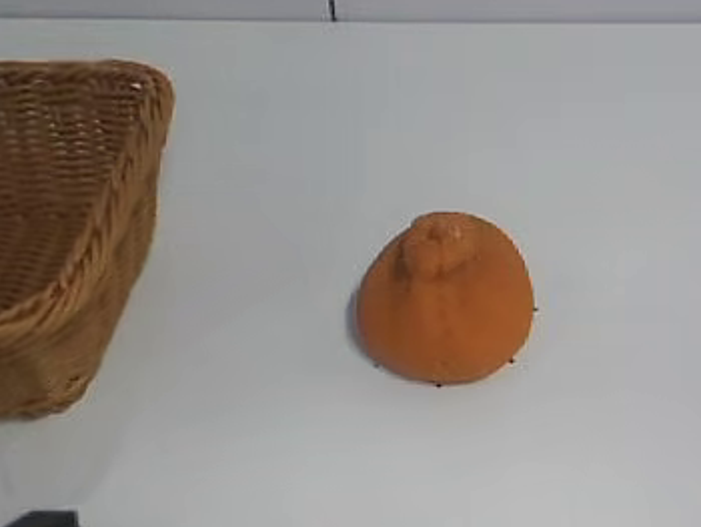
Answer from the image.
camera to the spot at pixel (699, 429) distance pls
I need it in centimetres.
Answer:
44 cm
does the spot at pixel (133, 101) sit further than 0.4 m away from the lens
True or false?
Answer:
true
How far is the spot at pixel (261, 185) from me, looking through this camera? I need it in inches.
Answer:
23 in
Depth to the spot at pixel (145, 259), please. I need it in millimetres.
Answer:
537 mm
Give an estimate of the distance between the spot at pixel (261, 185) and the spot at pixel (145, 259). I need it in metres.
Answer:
0.08 m
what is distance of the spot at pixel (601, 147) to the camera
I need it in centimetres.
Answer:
59 cm
